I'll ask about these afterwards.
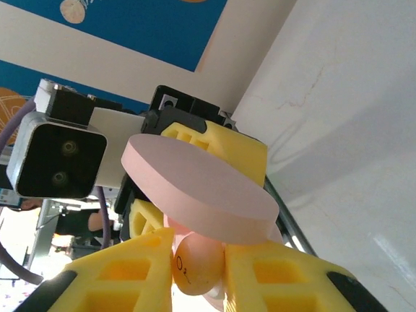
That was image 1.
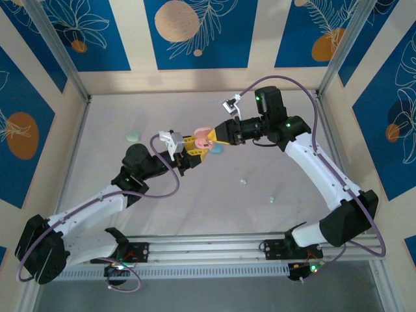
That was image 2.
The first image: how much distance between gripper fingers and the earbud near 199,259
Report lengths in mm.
Distance is 12mm.

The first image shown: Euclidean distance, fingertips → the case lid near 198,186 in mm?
It's 25mm.

